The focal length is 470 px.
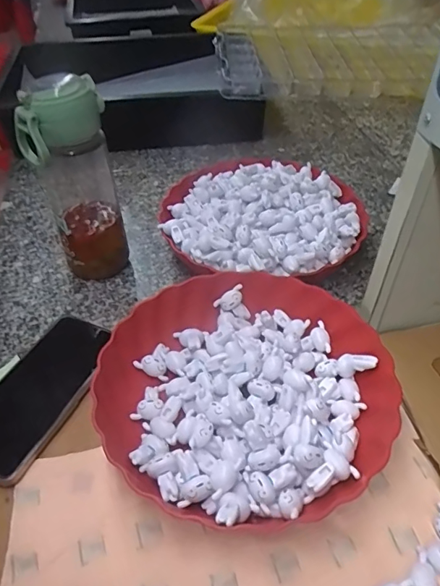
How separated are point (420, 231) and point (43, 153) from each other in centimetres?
33.3

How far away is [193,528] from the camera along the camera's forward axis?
0.341 meters

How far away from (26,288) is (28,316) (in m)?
0.046

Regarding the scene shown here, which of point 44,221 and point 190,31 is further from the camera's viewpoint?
point 190,31

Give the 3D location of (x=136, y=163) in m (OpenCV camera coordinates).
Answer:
(-0.132, -0.204, 0.740)

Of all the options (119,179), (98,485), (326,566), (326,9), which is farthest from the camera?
(326,9)

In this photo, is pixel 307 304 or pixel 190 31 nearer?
pixel 307 304

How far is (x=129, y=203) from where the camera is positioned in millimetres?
659

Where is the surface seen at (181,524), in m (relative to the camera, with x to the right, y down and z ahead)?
(-0.028, 0.169, 0.343)

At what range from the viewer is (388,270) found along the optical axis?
1.311ft

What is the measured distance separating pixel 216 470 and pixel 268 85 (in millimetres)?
571

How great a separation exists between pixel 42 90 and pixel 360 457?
40.0 centimetres

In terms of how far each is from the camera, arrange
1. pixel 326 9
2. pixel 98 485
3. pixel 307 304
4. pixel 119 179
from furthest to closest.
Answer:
1. pixel 326 9
2. pixel 119 179
3. pixel 307 304
4. pixel 98 485

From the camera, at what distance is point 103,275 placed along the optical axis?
0.537 m

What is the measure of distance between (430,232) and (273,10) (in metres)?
1.009

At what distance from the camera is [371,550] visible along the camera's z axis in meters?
0.333

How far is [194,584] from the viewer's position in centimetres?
31.9

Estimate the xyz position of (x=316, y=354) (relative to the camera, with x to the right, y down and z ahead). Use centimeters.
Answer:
(9.0, 5.7, 44.0)

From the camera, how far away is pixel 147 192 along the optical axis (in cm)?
67.8

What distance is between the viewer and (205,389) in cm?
39.7

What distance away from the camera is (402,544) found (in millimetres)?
336

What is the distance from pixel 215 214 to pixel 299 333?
0.580 ft

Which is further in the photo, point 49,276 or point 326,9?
point 326,9
